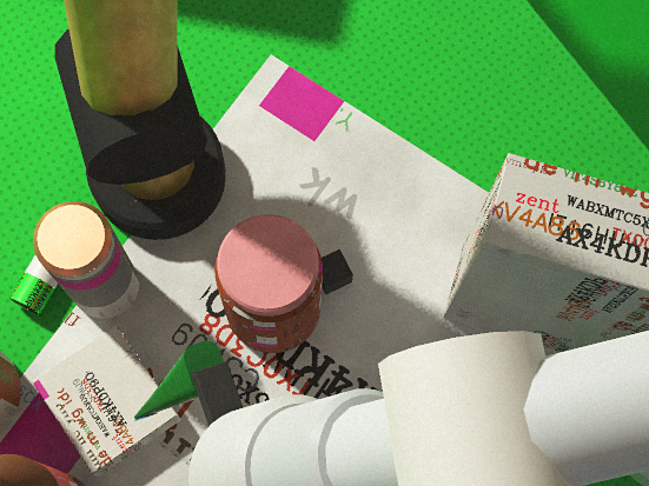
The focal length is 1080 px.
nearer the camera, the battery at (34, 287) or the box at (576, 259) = the box
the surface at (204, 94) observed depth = 901 mm
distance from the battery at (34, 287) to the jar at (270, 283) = 214 mm
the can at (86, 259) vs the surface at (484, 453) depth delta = 353 mm
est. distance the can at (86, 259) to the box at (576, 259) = 318 mm
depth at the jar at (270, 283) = 717 mm
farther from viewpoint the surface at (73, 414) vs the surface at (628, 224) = the surface at (73, 414)
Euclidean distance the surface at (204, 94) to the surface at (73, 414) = 285 mm
